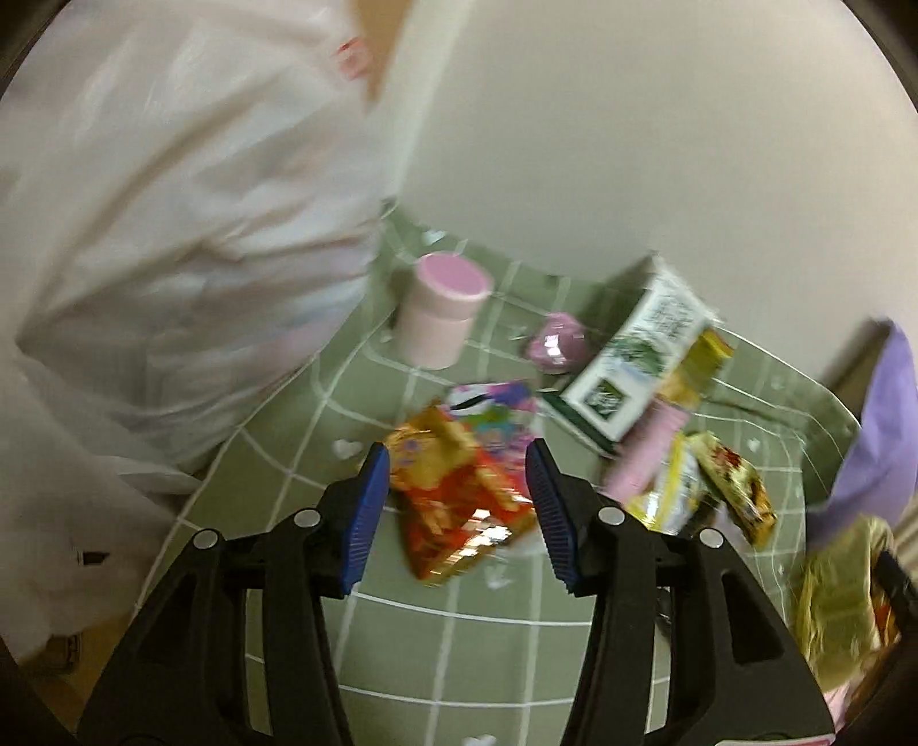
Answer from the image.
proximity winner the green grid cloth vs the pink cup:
The green grid cloth
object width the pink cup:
48 millimetres
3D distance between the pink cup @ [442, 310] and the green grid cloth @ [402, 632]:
184 millimetres
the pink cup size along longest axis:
84 millimetres
